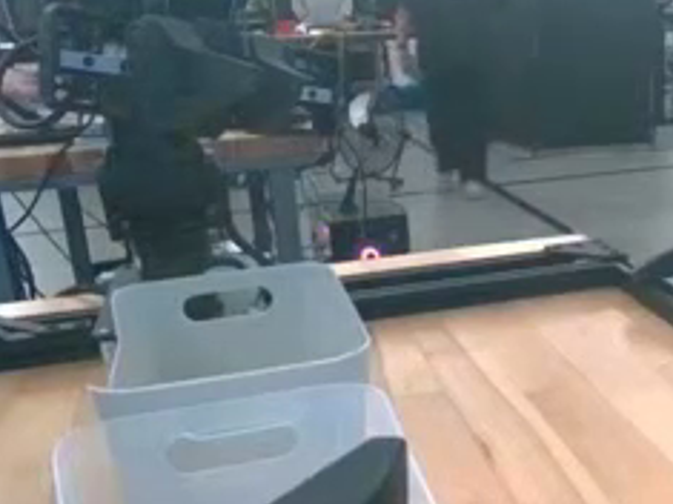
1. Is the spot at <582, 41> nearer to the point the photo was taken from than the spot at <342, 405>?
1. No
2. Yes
1
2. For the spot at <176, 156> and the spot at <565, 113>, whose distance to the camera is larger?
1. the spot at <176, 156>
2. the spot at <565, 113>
2
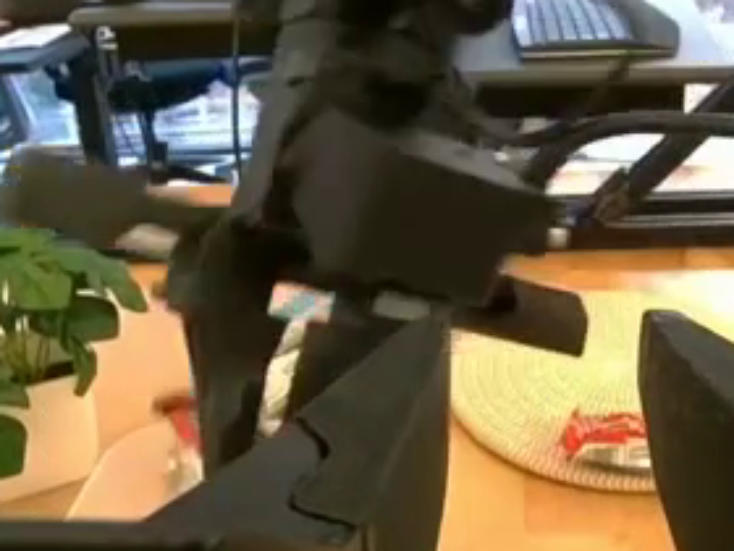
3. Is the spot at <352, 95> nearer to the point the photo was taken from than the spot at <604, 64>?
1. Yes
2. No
1
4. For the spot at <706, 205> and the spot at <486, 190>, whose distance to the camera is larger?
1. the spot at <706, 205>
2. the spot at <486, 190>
1
